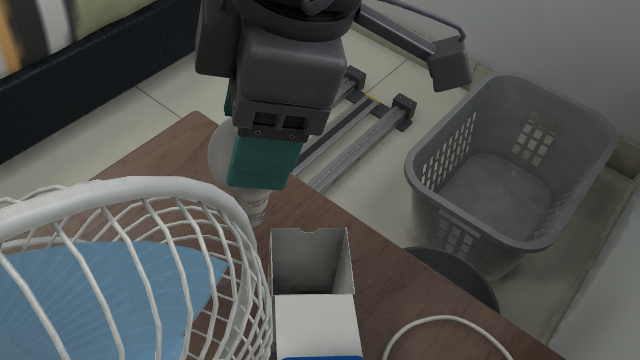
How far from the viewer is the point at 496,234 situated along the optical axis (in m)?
1.28

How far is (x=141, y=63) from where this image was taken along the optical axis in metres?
1.76

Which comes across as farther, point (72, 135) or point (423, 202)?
point (72, 135)

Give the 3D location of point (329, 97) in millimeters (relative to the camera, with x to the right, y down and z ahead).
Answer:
(5, -45, 319)

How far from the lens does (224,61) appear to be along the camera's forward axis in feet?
1.08

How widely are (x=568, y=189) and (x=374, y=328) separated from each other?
47.66 inches

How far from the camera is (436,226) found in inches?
56.49

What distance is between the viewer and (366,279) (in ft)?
1.99

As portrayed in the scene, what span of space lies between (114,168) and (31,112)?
101.7 centimetres

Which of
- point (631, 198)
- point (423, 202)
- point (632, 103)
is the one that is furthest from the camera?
point (632, 103)

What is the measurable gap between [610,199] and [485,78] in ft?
1.78

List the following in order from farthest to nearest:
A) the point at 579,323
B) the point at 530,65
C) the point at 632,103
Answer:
the point at 530,65 > the point at 632,103 > the point at 579,323

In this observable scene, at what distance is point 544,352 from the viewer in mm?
570

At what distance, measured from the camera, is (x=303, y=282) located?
1.891 ft

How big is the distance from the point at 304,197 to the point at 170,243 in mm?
485

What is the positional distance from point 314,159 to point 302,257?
3.879 feet

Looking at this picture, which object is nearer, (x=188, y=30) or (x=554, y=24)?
(x=554, y=24)

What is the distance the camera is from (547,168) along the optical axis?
1742 mm

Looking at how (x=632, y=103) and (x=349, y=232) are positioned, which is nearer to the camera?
(x=349, y=232)

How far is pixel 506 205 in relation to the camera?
1.70 meters

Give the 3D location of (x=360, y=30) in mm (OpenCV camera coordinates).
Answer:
(150, -553, 2174)

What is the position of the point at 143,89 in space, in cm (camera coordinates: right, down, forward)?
(-56.4, -28.9, 187.5)

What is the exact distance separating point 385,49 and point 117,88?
95.1cm
